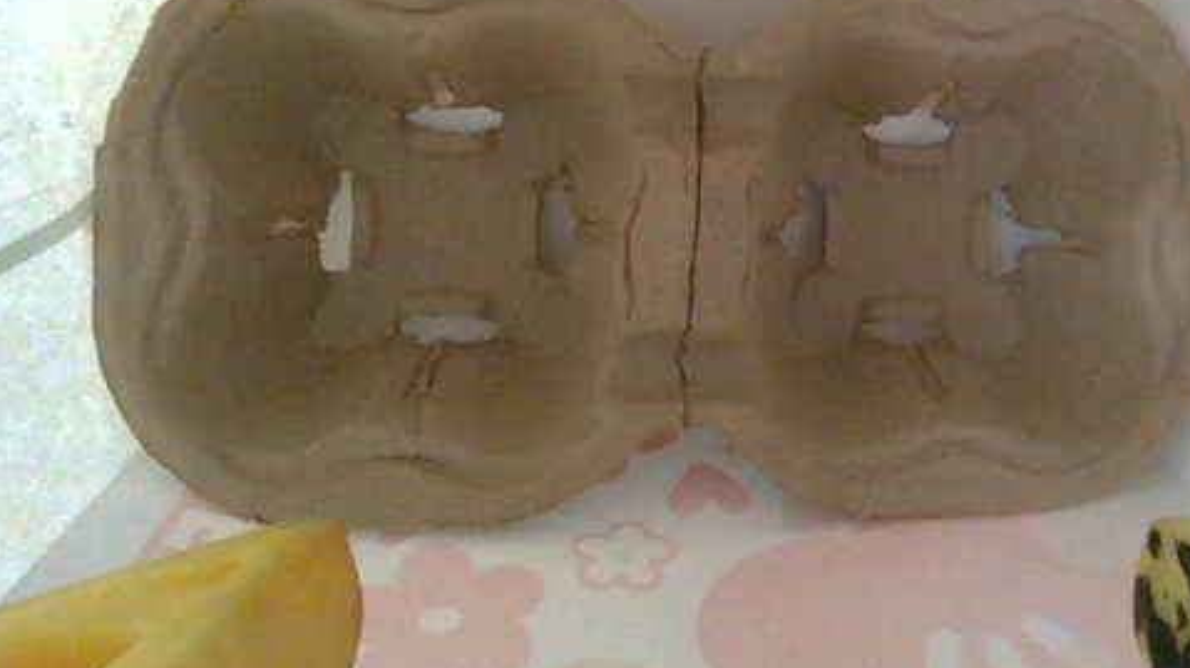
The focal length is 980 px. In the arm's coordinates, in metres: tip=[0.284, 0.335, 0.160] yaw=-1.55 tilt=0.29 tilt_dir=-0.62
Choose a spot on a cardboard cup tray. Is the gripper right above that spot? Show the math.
Cardboard cup tray: pixel (672, 239)
Where the gripper would land: (654, 278)
Offset right in the picture ≈ 0.003 m
Offset up in the picture ≈ 0.008 m
Picture right, in the arm's axes = (cos(yaw), sin(yaw)) = (cos(-1.55), sin(-1.55)) = (0.021, -1.000)
Picture up, in the arm's axes = (-sin(yaw), cos(yaw)) = (1.000, 0.021)
Move = offset right × picture right + offset up × picture up = 0.003 × (0.021, -1.000) + 0.008 × (1.000, 0.021) = (0.008, -0.003) m
New position = tip + move = (0.284, 0.335) + (0.008, -0.003) = (0.292, 0.332) m
Length of the move = √(0.008² + (-0.003)²) = 0.009 m
Lined up (within 0.02 m)? 0.009 < 0.02, so yes
